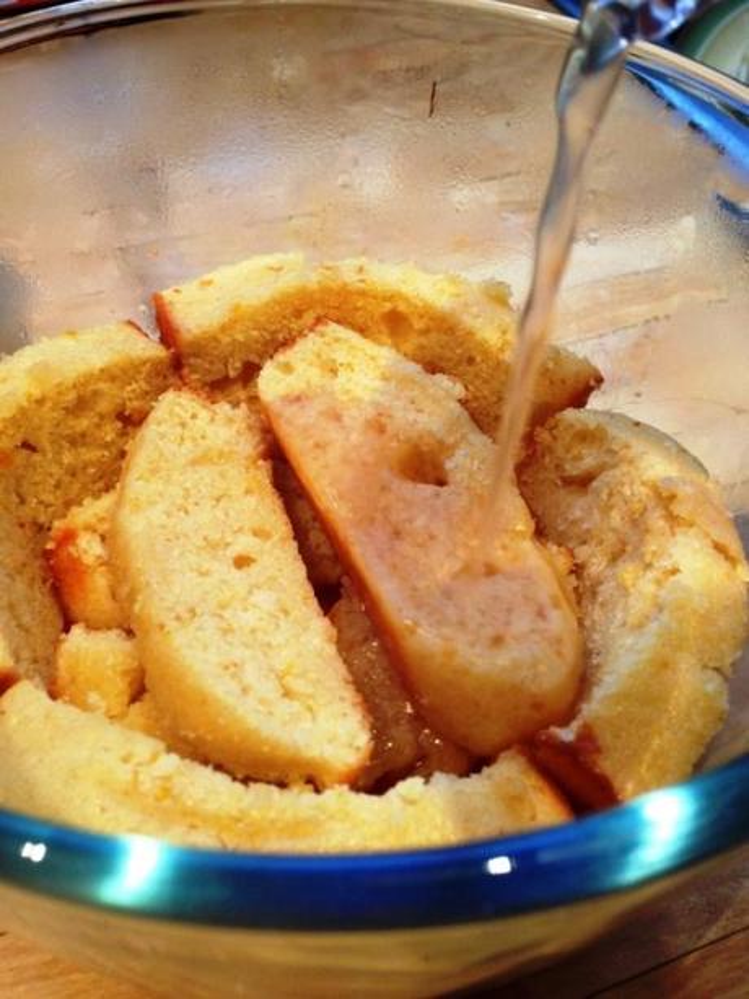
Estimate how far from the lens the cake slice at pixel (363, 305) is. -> 44 cm.
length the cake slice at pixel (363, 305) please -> 10 cm.
